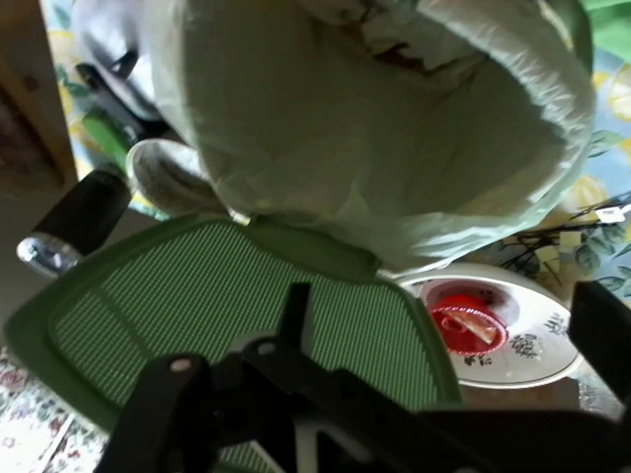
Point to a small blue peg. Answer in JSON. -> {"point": null}
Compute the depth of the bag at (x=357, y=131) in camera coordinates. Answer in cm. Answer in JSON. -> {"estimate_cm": 40}
